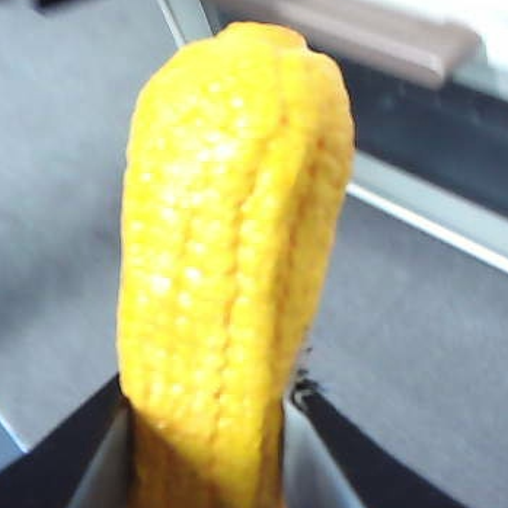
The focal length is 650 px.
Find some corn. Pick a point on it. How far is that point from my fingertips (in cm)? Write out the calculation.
Where the fingertips would meet: pixel (213, 421), depth ≈ 12.3 cm
Corn: pixel (226, 312), depth ≈ 10.3 cm
Ahead = object depth − fingertip depth = 10.3 − 12.3 = -2.0 cm
Right of the fingertips ≈ 0.2 cm
Down from the fingertips ≈ -2.2 cm
Distance = √(ahead² + right² + down²) = √((-2.0)² + 0.2² + (-2.2)²) = 3.0 cm
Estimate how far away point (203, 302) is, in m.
0.102
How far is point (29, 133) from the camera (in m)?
0.597
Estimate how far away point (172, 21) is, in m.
0.425
